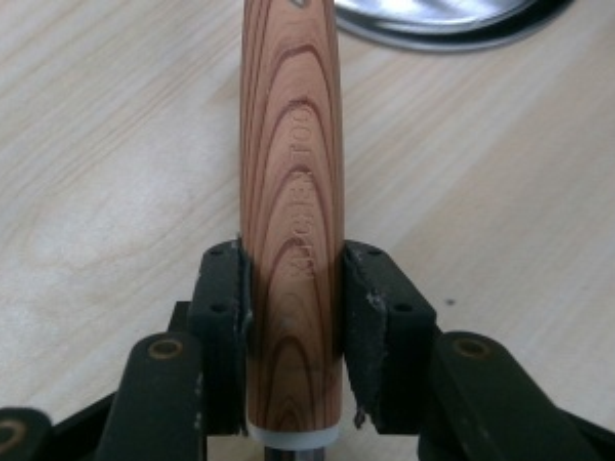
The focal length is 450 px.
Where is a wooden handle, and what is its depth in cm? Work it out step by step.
Location: (290, 185)
Endpoints: (240, 215), (343, 215)
Size in pixels = 343 - 240 = 103 px
Physical size ≈ 1.9 cm
Depth = focal length × physical size / size in pixels = 450 × 1.9 / 103 = 8.3 cm
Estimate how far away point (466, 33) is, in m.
0.14
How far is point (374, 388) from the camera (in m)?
0.07
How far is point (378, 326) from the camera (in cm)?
6.6
